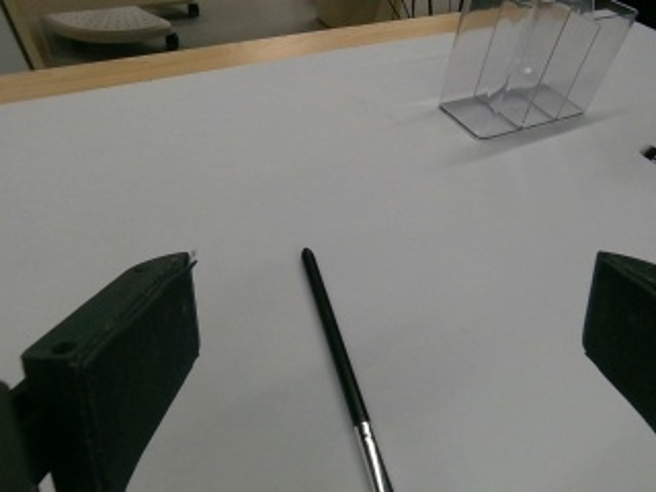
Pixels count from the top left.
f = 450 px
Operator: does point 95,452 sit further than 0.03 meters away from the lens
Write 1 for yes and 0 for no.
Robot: 1
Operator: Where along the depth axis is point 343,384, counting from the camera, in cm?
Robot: about 19.8 centimeters
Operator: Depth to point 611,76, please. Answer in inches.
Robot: about 17.4 inches
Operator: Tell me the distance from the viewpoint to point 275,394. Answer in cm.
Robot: about 19.5 centimeters
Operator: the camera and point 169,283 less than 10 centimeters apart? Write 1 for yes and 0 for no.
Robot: 1
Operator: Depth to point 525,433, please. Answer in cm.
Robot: about 18.8 centimeters
